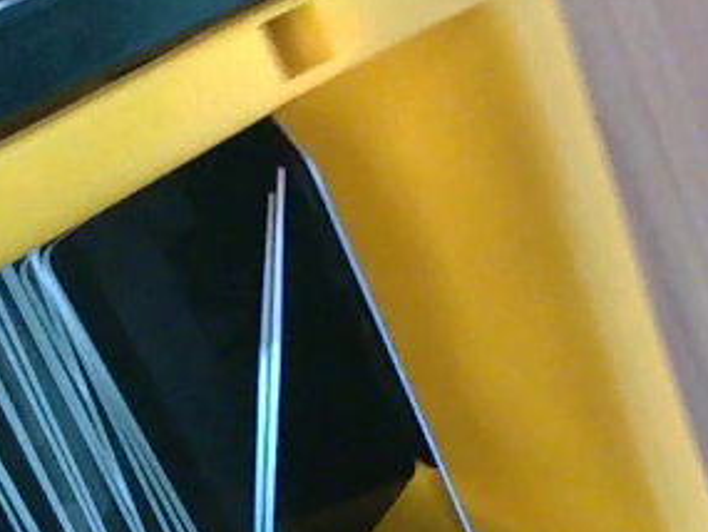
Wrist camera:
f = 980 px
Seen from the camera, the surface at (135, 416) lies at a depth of 0.158 metres.
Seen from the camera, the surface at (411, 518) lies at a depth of 0.193 metres.
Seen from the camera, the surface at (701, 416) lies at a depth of 0.263 metres.
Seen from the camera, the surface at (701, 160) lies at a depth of 0.251 metres.
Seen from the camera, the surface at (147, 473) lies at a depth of 0.161 metres.
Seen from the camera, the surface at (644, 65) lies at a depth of 0.238 metres.
